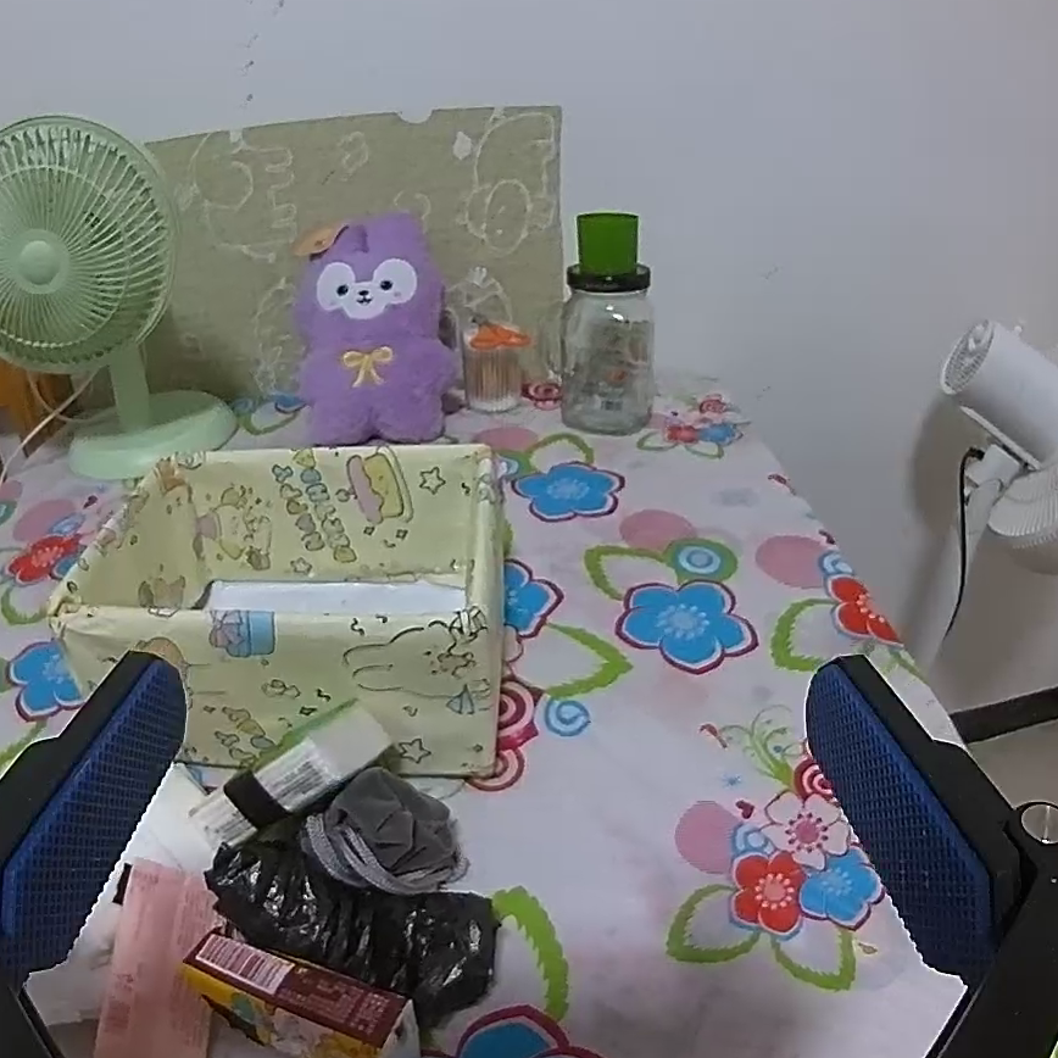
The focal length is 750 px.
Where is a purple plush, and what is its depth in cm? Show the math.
Pixel: (374, 373)
Endpoints: (300, 332), (440, 325)
Size in pixels = √((440 - 300)² + (332 - 325)²) = 140 px
Physical size ≈ 12.7 cm
Depth = focal length × physical size / size in pixels = 750 × 12.7 / 140 = 68.0 cm
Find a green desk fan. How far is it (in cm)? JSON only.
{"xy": [56, 224], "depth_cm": 48.2}
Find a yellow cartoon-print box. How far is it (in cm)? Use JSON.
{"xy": [374, 549], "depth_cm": 42.7}
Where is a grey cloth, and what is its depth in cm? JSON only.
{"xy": [380, 835], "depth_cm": 23.9}
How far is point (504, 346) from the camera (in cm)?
64.7
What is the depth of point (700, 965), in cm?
22.3
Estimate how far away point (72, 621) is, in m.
0.277
